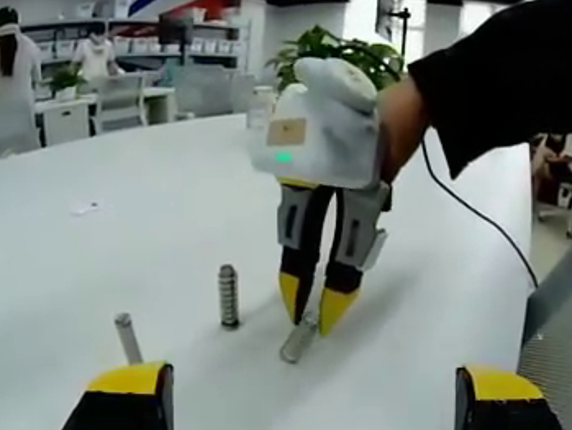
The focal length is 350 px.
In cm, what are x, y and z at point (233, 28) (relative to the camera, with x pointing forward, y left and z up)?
(576.2, 104.8, 343.7)

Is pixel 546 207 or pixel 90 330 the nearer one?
pixel 90 330

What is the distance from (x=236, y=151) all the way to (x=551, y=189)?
9.749ft

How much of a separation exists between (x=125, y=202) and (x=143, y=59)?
5122mm

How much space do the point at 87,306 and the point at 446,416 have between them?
0.320 meters

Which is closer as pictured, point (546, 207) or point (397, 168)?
point (397, 168)

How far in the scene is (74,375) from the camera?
211mm

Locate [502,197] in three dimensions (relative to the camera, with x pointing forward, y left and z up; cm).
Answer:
(63.0, -45.4, 3.5)

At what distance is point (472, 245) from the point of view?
0.431 m

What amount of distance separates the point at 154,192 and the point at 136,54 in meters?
5.055

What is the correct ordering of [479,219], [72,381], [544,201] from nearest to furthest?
1. [72,381]
2. [479,219]
3. [544,201]

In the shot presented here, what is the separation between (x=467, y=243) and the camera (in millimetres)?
438

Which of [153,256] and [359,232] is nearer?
[359,232]

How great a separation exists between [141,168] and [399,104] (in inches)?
23.40

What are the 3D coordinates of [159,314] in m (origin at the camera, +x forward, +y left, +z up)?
(0.290, 0.115, -0.089)

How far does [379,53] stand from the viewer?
0.764m

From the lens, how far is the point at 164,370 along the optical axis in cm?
10.3

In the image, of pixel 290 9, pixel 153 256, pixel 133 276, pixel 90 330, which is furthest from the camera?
pixel 290 9

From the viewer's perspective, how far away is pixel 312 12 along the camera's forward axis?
566.5cm

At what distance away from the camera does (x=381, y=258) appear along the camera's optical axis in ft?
1.307

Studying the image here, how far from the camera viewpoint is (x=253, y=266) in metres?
0.373

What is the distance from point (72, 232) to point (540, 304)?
23.40 inches

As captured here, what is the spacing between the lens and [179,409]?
20.2 cm
